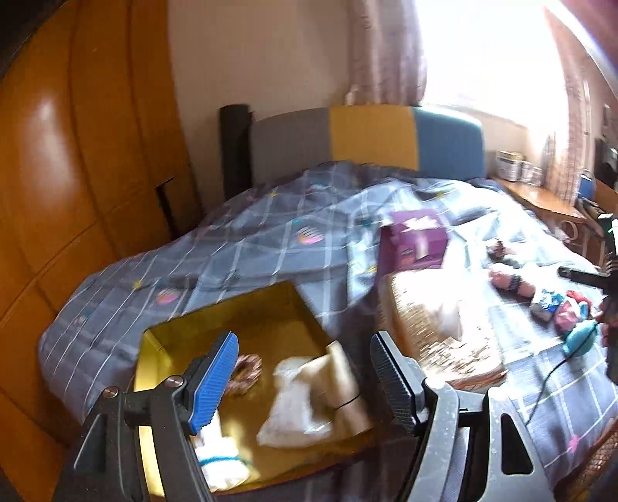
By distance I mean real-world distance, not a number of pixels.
**Question:** How far do you reckon the spot at pixel 210,146 is from the spot at pixel 208,199? Round it. Write numbers in words.
**Answer:** Thirty-five centimetres

**Question:** Could you estimate how far the spot at pixel 193,180 is from the camera? Round it. Write numbers in words.
**Answer:** One hundred twenty-nine centimetres

**Question:** What distance is the spot at pixel 208,199 from the camera at? Round it. Write numbers in words.
**Answer:** One hundred forty-one centimetres

